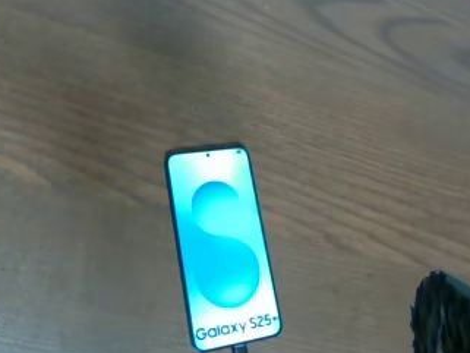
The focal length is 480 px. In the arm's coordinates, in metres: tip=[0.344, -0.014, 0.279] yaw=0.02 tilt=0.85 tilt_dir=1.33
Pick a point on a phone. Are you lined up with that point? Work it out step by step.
Phone: at (232, 306)
Spot straight below the gripper: (82, 306)
Offset right in the picture ≈ 0.115 m
Offset up in the picture ≈ 0.001 m
Picture right, in the arm's axes = (cos(yaw), sin(yaw)) = (cos(0.02), sin(0.02)) = (1.000, 0.020)
Picture up, in the arm's axes = (-sin(yaw), cos(yaw)) = (-0.020, 1.000)
Move = offset right × picture right + offset up × picture up = 0.115 × (1.000, 0.020) + 0.001 × (-0.020, 1.000) = (0.115, 0.003) m
New position = tip + move = (0.344, -0.014) + (0.115, 0.003) = (0.459, -0.011) m
Length of the move = √(0.115² + 0.003²) = 0.115 m
Lined up (within 0.02 m)? 0.115 ≥ 0.02, so no
